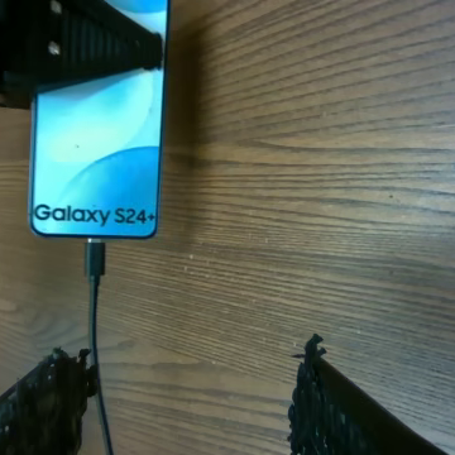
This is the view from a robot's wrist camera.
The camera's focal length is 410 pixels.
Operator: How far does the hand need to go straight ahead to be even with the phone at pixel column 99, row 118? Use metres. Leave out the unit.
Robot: 0.168
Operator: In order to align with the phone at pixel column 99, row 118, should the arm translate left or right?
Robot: left
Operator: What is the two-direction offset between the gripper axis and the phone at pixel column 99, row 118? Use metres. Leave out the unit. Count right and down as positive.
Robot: [-0.056, -0.029]
